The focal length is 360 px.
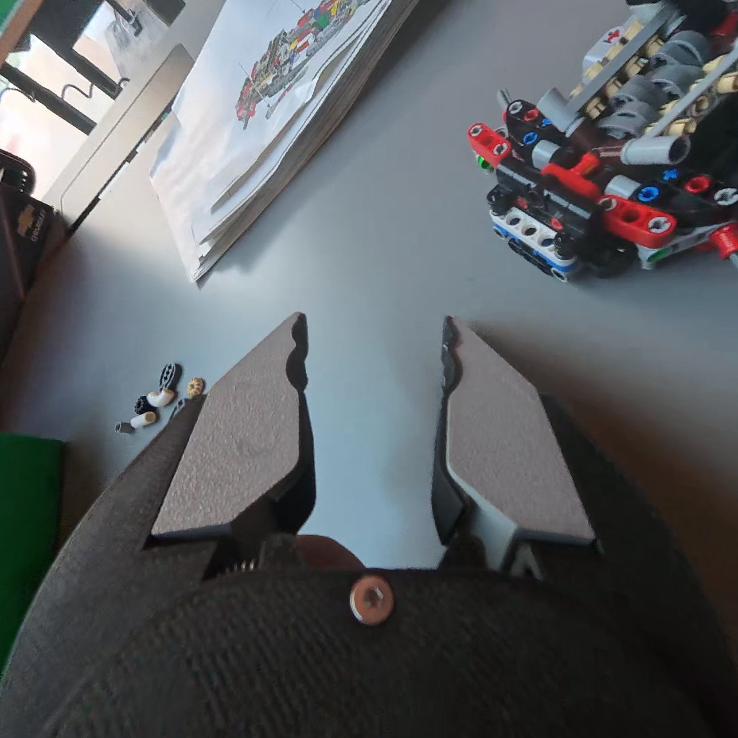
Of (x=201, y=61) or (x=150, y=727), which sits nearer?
(x=150, y=727)

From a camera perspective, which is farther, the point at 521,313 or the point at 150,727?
the point at 521,313

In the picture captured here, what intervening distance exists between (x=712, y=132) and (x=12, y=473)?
0.416 metres

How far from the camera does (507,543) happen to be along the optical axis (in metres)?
0.064

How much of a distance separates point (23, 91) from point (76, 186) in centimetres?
151.7

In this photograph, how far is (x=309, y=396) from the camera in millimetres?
189

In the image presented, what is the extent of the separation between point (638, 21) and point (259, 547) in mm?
199

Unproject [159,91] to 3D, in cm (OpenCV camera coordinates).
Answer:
(-24.1, -32.1, 40.3)

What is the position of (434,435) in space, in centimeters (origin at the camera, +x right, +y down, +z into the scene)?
(2.8, 2.8, 15.2)

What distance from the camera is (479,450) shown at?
77mm

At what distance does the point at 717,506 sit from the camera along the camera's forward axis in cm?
10.4

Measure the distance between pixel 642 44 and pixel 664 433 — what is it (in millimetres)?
128

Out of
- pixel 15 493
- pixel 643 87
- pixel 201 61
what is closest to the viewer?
pixel 643 87

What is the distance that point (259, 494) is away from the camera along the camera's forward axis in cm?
6.9

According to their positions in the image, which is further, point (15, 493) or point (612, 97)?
point (15, 493)

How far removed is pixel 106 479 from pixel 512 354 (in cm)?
28.3

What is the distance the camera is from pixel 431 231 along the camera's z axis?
6.86 inches

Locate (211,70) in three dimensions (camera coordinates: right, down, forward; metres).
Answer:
(-0.140, -0.267, 0.309)

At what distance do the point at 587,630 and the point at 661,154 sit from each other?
0.398 ft

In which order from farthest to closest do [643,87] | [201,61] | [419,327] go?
[201,61], [419,327], [643,87]

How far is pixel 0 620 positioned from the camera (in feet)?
0.750

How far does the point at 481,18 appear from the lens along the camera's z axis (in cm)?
19.0

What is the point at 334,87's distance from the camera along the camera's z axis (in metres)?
0.213
